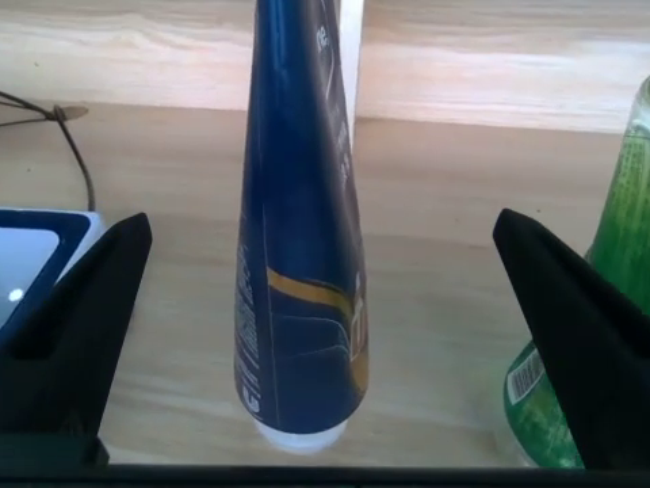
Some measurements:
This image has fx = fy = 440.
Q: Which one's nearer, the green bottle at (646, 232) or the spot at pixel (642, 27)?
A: the green bottle at (646, 232)
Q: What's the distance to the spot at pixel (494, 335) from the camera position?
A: 25.5 cm
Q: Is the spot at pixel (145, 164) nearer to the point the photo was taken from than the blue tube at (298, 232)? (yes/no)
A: no
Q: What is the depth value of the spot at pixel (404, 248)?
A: 31.3 cm
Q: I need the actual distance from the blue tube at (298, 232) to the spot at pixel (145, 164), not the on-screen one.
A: 35.1 cm
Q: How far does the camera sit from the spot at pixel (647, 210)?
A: 12.2 cm
